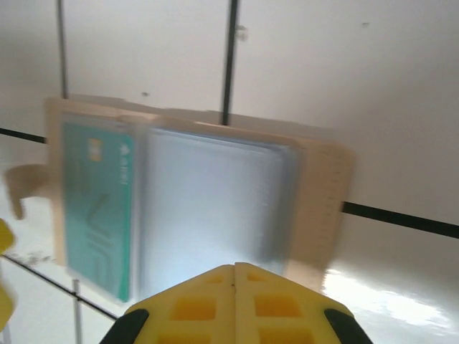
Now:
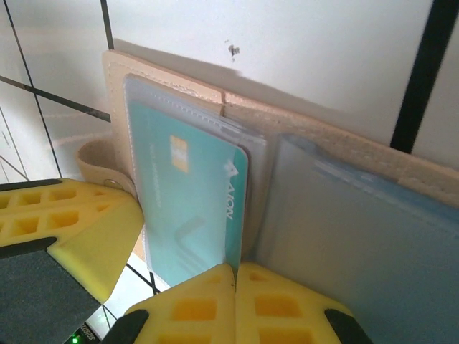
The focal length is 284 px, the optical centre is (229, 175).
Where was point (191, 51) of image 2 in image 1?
[121, 94]
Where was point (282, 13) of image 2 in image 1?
[168, 76]
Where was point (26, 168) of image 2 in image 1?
out of view
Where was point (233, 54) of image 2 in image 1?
[144, 96]
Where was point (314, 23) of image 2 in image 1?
[182, 81]
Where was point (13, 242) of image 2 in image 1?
out of view
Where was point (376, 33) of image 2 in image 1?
[207, 86]
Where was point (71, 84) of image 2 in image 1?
[23, 118]
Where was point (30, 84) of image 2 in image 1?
out of view
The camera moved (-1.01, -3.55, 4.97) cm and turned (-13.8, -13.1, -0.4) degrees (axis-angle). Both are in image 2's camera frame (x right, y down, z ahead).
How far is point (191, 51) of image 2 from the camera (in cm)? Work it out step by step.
Same point in image 1: (121, 94)
Lens distortion: small
With the camera's turn undone = (121, 94) rotated by (13.8, 13.1, 0.4) degrees = (184, 20)
Disparity in y = 20 - 51 = -31 px
Pixels from centre = 20 - 175 = -155 px
Depth = (focal length * move down - pixels from centre * move ahead) / disparity = (284 * (-3.55) - (-155) * 4.97) / (-31) = (-1008.2 - (-770.35)) / (-31) = -237.85 / (-31) = 7.7 cm
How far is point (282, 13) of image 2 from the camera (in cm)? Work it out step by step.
Same point in image 1: (168, 76)
Lens distortion: small
With the camera's turn undone = (168, 76) rotated by (13.8, 13.1, 0.4) degrees = (232, -6)
Disparity in x = 232 - 282 = -50 px
Pixels from centre = 232 - 229 = 3 px
Depth = (focal length * move right - pixels from centre * move ahead) / disparity = (284 * (-1.01) - 3 * 4.97) / (-50) = (-286.84 - 14.91) / (-50) = -301.75 / (-50) = 6.0 cm
